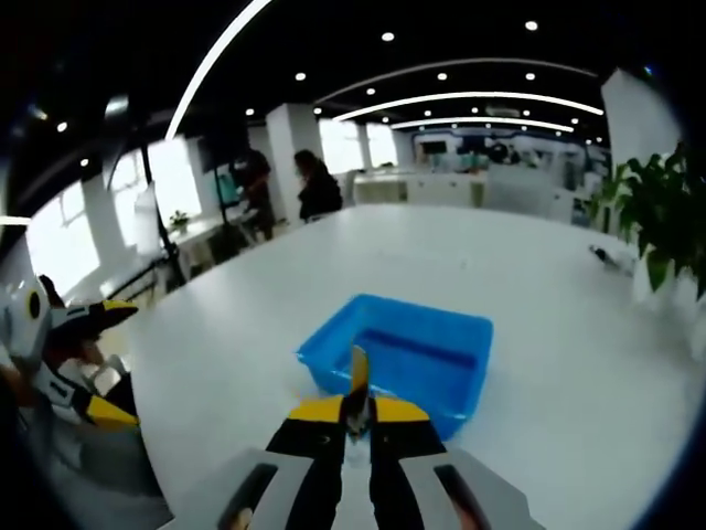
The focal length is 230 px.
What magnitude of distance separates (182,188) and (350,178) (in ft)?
10.59

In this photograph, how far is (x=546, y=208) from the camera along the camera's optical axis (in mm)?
1106

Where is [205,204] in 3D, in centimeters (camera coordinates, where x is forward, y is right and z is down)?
(340.9, -269.7, -136.3)

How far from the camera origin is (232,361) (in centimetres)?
29.1

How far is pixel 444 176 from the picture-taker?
235.2 cm

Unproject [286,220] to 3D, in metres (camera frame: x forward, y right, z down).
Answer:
(4.235, -1.339, -1.158)

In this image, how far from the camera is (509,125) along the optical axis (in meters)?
3.34

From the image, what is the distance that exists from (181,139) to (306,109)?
2.30 m

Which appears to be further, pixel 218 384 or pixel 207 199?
pixel 207 199

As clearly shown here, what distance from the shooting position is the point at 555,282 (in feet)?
1.09

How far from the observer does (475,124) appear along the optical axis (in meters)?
3.81

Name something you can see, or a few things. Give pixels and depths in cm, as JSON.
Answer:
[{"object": "tweezers", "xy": [357, 379], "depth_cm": 8.9}]

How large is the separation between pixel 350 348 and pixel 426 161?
17.293 feet

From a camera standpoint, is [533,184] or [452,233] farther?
[533,184]

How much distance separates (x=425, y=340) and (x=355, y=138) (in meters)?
5.75

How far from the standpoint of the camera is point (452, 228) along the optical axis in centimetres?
66.8

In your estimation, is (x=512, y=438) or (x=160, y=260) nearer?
(x=512, y=438)

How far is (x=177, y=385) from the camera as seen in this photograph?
247 millimetres
